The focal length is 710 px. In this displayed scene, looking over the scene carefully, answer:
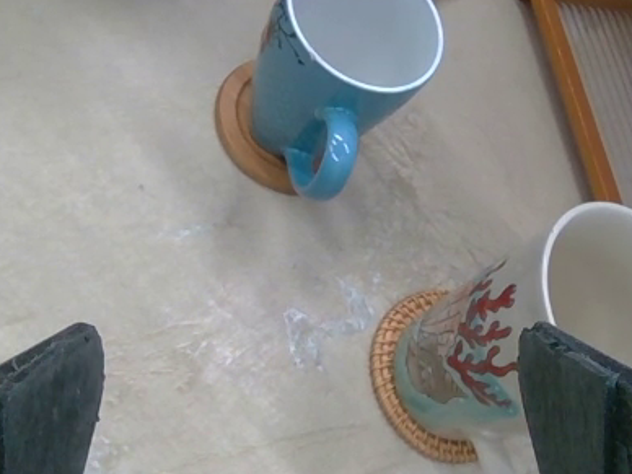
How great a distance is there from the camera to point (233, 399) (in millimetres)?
354

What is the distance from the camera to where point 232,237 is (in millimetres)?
388

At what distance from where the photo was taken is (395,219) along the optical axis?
17.15 inches

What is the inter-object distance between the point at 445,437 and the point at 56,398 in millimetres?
292

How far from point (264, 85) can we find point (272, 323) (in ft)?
0.406

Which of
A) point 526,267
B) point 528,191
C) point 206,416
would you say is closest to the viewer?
point 526,267

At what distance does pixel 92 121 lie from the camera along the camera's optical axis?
0.381 m

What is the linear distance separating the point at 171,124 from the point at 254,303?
11.2 cm

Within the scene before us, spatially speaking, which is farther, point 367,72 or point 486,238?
point 486,238

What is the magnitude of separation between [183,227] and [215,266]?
0.027m

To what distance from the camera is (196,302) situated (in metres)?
0.366

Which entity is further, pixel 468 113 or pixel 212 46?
pixel 468 113

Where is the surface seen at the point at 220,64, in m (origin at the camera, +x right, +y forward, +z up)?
(-0.057, 0.427, 0.103)

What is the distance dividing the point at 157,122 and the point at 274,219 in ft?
0.275

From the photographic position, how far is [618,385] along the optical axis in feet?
0.339

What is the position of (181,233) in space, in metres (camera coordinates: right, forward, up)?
(-0.071, 0.377, 0.001)

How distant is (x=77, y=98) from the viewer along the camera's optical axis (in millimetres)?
382

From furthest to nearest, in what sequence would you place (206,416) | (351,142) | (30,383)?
(206,416)
(351,142)
(30,383)

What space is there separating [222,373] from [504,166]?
25.0 cm

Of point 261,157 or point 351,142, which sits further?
point 261,157

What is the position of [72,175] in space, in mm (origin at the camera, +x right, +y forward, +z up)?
(-125, 365, 32)

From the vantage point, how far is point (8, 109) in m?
0.365

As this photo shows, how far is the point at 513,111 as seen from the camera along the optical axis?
51.4 centimetres
